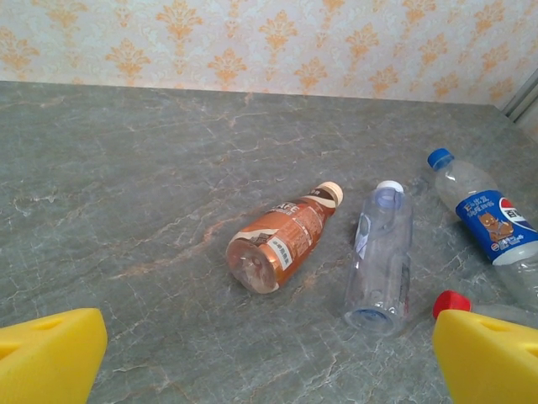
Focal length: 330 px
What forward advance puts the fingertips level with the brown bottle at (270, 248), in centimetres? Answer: about 15.7 cm
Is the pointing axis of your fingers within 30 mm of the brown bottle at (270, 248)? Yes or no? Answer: no
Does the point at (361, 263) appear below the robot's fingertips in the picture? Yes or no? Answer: no
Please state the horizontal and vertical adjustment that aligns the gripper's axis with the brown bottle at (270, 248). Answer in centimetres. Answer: 0.1 cm right; 7.9 cm down
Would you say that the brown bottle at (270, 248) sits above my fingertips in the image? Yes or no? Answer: yes
